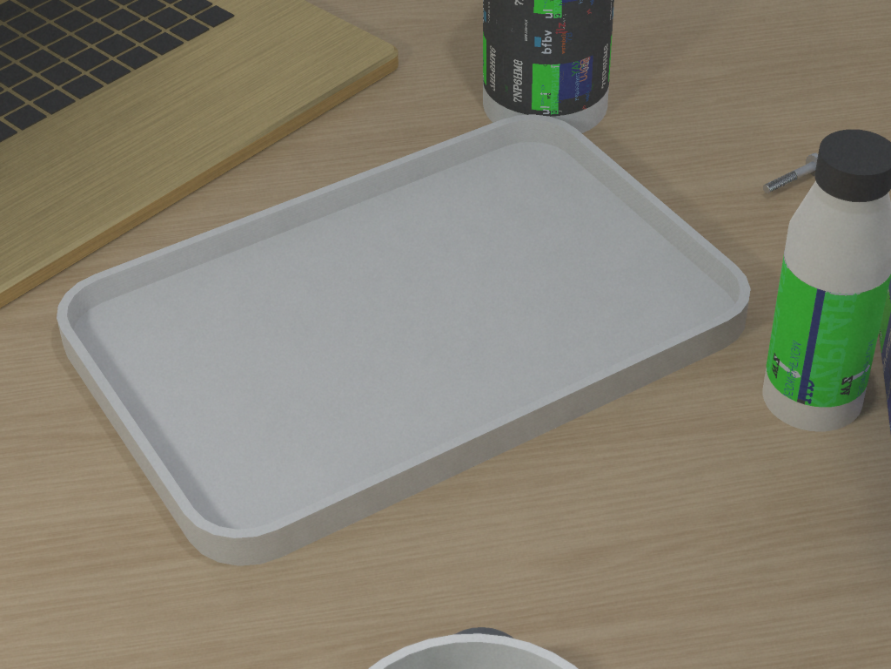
What's the z-distance of the bottle seen at x=833, y=287 from the camera?
660 mm
Checking: how far is the bolt seen at x=793, y=174 from my camera right now?
836 mm
From this vantage point, how far off is point x=171, y=120?
873 mm
I need the actual distance from the bolt seen at x=793, y=174 to the tray seen at x=392, y=332, not the on-screen one.
228 mm
Can you measure the bottle seen at x=833, y=287 to point x=836, y=202?
36 mm
